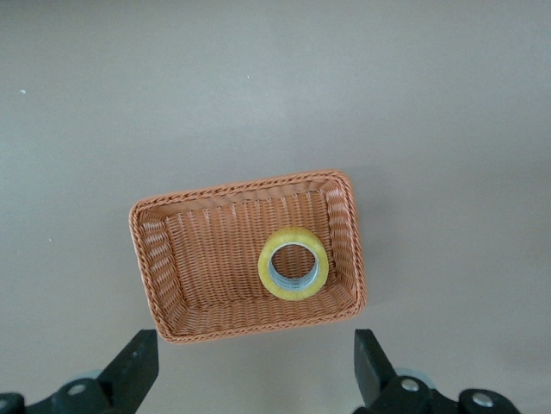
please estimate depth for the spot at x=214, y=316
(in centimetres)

The camera is 57.2 centimetres from the spot at x=214, y=316.

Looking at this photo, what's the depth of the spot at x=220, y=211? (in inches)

Roughly 22.2 inches.

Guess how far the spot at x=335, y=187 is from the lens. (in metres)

About 0.522 metres.

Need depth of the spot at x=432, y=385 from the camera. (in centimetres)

About 62.6 centimetres from the camera.

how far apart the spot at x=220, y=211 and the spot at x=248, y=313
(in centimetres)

It's about 17.9 centimetres.

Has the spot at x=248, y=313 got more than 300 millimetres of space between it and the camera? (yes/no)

yes

